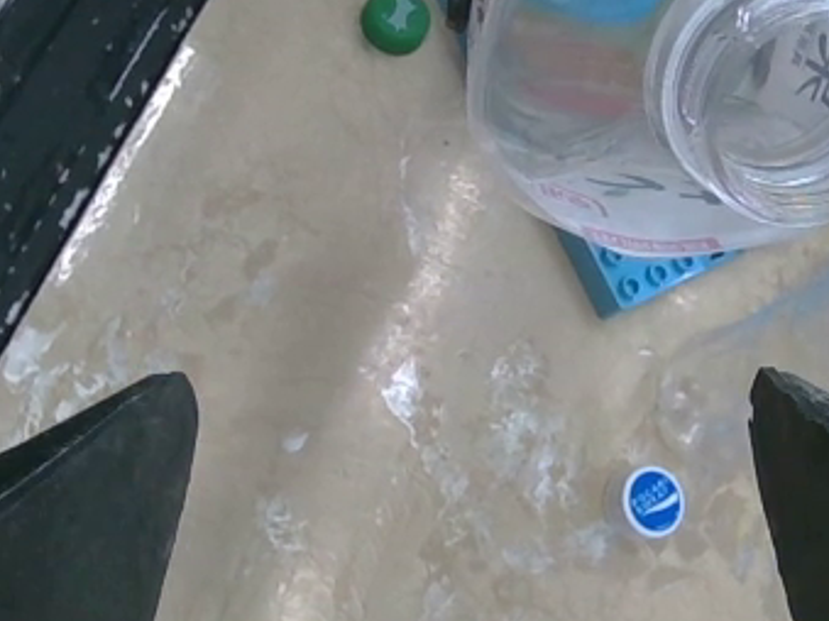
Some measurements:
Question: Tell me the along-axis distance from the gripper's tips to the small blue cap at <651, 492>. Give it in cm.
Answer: 10 centimeters from the fingertips.

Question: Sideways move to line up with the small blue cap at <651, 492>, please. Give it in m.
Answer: I'd say 0.07 meters to the right.

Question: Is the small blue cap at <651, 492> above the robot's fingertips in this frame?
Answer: No.

